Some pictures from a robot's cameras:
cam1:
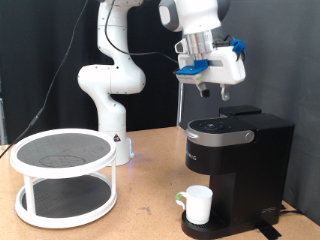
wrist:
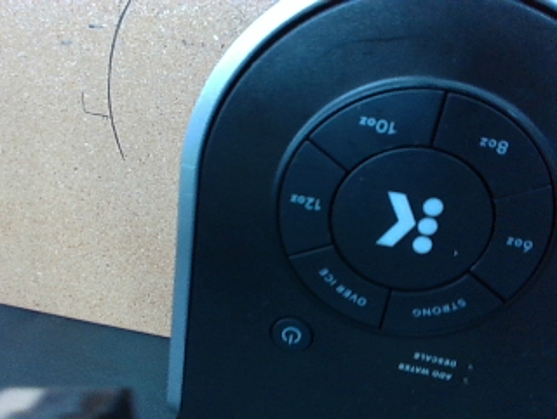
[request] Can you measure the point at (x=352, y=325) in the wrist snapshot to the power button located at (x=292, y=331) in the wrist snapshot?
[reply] 1.7 cm
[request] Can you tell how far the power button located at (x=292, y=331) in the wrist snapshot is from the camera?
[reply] 15.2 cm
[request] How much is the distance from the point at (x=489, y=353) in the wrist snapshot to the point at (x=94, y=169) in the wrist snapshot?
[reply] 42.9 cm
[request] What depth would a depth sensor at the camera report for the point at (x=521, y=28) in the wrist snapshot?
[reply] 11.1 cm
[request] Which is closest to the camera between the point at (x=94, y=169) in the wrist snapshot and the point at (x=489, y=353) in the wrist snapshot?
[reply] the point at (x=489, y=353) in the wrist snapshot
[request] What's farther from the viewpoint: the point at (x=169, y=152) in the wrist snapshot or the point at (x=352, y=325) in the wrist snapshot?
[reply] the point at (x=169, y=152) in the wrist snapshot
